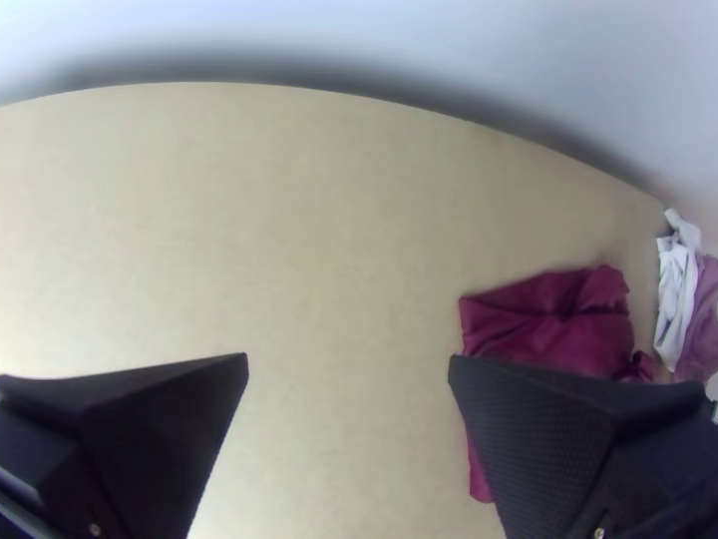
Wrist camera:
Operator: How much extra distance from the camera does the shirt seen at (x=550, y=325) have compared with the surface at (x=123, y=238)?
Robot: 3.5 inches
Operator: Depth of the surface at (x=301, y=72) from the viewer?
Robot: 15.7 inches
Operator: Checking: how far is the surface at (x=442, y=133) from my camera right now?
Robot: 12.5 inches
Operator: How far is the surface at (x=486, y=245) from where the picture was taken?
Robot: 12.2 inches
